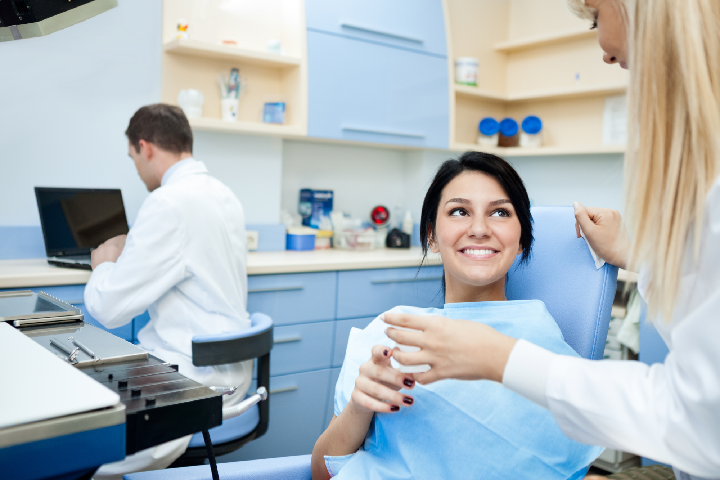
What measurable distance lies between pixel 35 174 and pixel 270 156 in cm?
107

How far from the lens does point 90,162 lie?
94.0 inches

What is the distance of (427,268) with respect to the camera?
2.96 m

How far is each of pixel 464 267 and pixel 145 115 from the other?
1368 millimetres

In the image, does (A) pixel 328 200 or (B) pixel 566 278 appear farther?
(A) pixel 328 200

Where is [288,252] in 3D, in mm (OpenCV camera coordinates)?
(-373, 64, 2814)

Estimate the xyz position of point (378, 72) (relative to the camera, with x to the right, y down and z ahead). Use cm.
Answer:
(10, -89, 289)

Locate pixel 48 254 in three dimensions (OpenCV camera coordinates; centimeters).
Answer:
(-119, 5, 207)

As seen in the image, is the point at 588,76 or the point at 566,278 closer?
the point at 566,278

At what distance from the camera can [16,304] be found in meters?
1.14

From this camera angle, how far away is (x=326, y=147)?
3156 mm

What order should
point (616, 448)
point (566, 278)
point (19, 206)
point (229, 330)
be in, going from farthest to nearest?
1. point (19, 206)
2. point (229, 330)
3. point (566, 278)
4. point (616, 448)

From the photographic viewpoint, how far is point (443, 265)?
1278 millimetres

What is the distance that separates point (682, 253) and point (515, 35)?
11.1ft

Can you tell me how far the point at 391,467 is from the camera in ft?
3.43

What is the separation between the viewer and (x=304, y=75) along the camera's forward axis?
8.70 ft

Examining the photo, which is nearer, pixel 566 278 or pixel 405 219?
pixel 566 278

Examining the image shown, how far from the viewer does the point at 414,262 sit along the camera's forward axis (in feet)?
9.14

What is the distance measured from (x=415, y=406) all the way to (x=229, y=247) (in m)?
1.01

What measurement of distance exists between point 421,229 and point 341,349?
4.31 feet

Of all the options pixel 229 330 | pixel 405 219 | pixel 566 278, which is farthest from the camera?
pixel 405 219

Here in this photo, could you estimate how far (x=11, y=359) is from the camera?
78cm

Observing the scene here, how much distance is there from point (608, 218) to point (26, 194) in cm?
223
